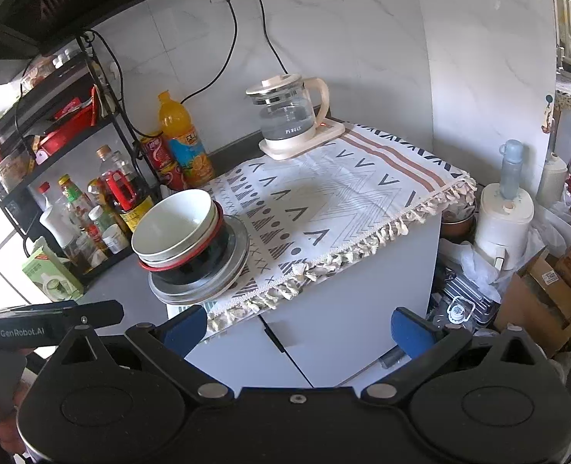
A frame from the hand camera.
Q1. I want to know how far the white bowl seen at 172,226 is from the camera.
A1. I'd say 49.2 centimetres.

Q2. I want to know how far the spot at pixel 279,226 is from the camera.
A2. I'd say 54.7 centimetres.

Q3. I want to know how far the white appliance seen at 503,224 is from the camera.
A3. I'd say 70.5 centimetres.

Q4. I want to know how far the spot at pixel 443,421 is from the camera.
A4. I'd say 4.1 centimetres.

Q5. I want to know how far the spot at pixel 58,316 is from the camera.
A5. I'd say 14.2 centimetres.

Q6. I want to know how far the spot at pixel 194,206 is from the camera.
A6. I'd say 48.2 centimetres.

